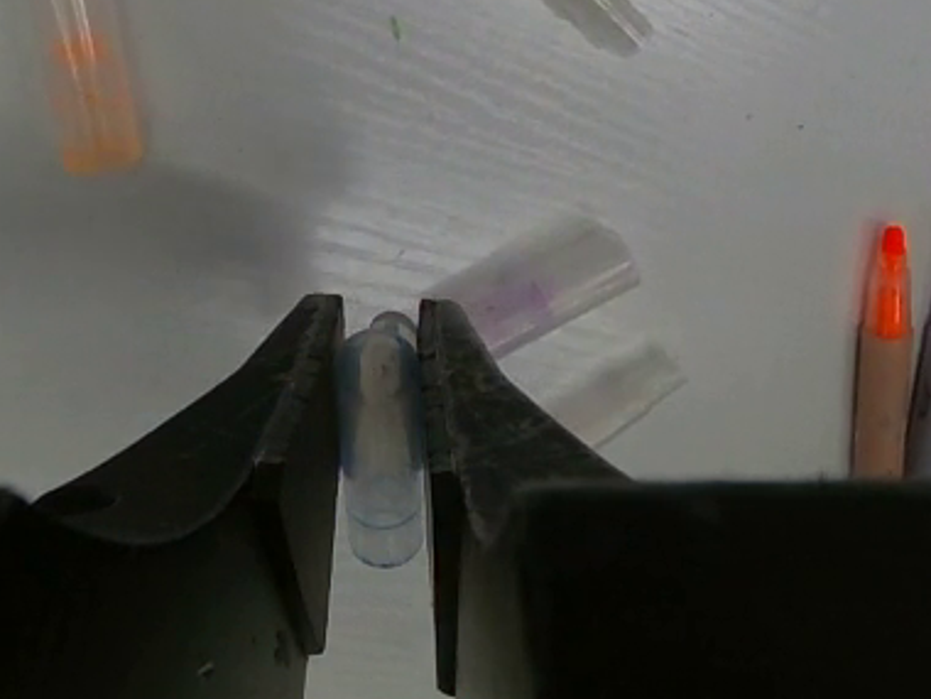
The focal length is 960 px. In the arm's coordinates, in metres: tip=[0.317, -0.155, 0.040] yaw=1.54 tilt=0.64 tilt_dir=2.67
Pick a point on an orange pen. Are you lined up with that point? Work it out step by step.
Orange pen: at (883, 391)
Spot straight below the gripper: (338, 251)
Offset right in the image: about 0.128 m
Offset up in the image: about -0.049 m
Image right, in the arm's axes = (cos(yaw), sin(yaw)) = (cos(1.54), sin(1.54)) = (0.031, 1.000)
Image up, in the arm's axes = (-sin(yaw), cos(yaw)) = (-1.000, 0.031)
Move = offset right * image right + offset up * image up = 0.128 * (0.031, 1.000) + (-0.049) * (-1.000, 0.031) = (0.053, 0.126) m
New position = tip + move = (0.317, -0.155) + (0.053, 0.126) = (0.370, -0.029) m
Length of the move = sqrt(0.053^2 + 0.126^2) = 0.137 m
Lined up (within 0.02 m)? 0.137 >= 0.02, so no
